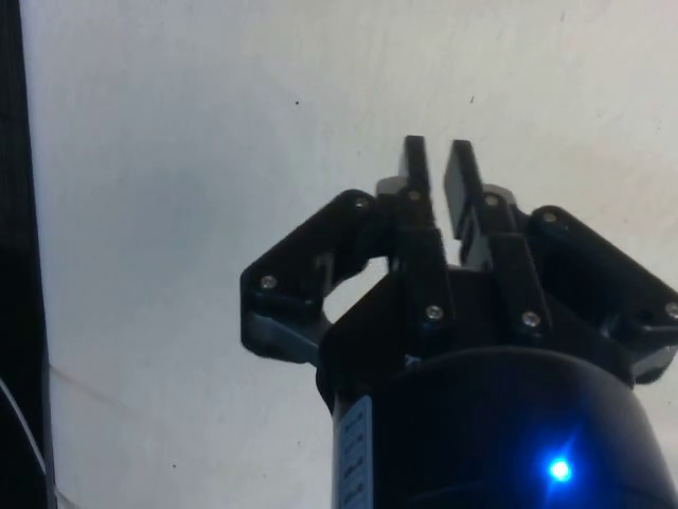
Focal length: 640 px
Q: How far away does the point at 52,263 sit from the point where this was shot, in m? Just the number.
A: 0.513
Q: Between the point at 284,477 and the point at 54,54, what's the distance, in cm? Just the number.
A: 43.6
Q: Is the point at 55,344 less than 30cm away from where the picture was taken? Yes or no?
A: No
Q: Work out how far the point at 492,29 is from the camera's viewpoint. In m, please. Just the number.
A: 0.404
